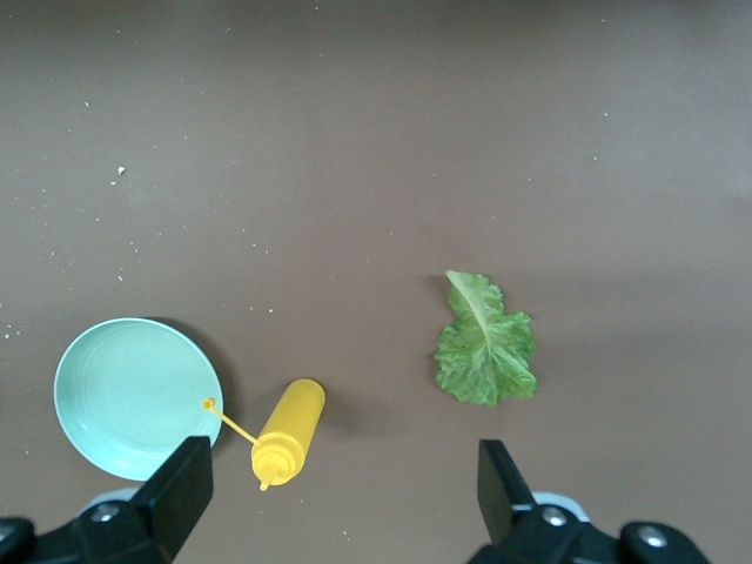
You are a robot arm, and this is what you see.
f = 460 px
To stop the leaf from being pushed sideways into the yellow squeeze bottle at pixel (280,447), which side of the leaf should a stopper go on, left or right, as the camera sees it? left
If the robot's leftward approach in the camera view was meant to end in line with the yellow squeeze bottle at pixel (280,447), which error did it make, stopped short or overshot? stopped short
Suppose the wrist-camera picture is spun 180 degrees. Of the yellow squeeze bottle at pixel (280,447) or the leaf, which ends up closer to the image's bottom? the leaf
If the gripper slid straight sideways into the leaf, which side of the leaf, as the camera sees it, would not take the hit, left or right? right
